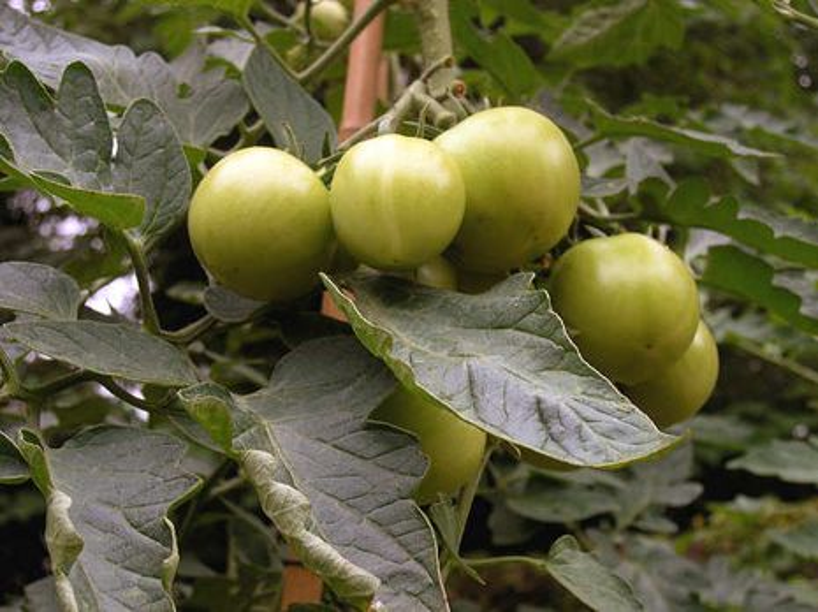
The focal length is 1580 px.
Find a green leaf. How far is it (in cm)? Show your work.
Location: (500, 366)
Opposite edges: (324, 278), (658, 451)
Apparent size = √((658 - 324)² + (451 - 278)²) = 376 px
Real size ≈ 13.1 cm
Distance from the camera = focal length · real size / apparent size = 1580 · 13.1 / 376 = 55.0 cm
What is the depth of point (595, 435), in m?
0.531
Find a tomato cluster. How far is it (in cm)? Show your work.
Location: (468, 250)
Opposite edges: (204, 176), (711, 340)
Apparent size = √((711 - 204)² + (340 - 176)²) = 533 px
Real size ≈ 21.0 cm
Distance from the camera = focal length · real size / apparent size = 1580 · 21.0 / 533 = 62.3 cm
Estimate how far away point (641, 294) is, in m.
0.649
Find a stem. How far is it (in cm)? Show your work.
Location: (467, 507)
Opposite edges: (444, 581), (489, 442)
Apparent size = √((489 - 444)² + (581 - 442)²) = 146 px
Real size ≈ 6.3 cm
Distance from the camera = focal length · real size / apparent size = 1580 · 6.3 / 146 = 68.2 cm
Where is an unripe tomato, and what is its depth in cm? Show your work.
Location: (511, 187)
Opposite edges: (505, 271), (516, 108)
Apparent size = √((516 - 505)² + (271 - 108)²) = 163 px
Real size ≈ 6.5 cm
Distance from the camera = focal length · real size / apparent size = 1580 · 6.5 / 163 = 63.0 cm
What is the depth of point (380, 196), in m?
0.591
